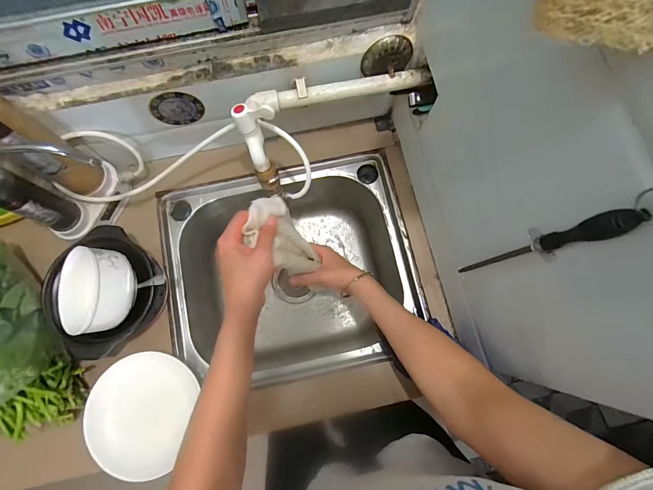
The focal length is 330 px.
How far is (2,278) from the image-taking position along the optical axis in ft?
1.531

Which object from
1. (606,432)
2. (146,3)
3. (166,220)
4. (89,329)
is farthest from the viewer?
(166,220)

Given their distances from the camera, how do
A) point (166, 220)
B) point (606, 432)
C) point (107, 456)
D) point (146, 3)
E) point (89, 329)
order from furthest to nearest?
point (166, 220)
point (107, 456)
point (89, 329)
point (146, 3)
point (606, 432)

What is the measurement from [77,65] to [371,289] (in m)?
0.501

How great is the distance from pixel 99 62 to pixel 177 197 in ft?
0.782

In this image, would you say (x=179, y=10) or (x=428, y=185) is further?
(x=428, y=185)

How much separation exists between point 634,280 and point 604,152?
3.78 inches

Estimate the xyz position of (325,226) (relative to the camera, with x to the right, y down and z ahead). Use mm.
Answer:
(-3, -45, 789)

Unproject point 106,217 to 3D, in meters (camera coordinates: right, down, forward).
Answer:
(-0.381, -0.047, 0.561)

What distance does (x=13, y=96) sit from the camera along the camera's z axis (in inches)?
16.67

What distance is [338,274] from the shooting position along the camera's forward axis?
20.92 inches

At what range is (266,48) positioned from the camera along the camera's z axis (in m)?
0.462

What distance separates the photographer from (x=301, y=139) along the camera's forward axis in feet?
2.113

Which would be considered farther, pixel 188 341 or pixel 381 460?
pixel 188 341

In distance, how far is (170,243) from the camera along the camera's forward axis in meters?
0.599

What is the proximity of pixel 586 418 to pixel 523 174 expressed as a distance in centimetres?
23.2

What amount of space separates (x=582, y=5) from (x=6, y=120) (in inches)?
21.05

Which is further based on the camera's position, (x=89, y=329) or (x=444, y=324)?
(x=444, y=324)

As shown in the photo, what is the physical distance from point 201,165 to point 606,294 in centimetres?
62.4

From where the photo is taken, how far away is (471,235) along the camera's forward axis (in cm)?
43.9

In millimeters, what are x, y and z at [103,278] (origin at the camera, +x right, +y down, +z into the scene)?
(-303, 45, 438)

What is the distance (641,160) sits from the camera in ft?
0.712

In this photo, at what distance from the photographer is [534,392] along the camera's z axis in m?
0.369
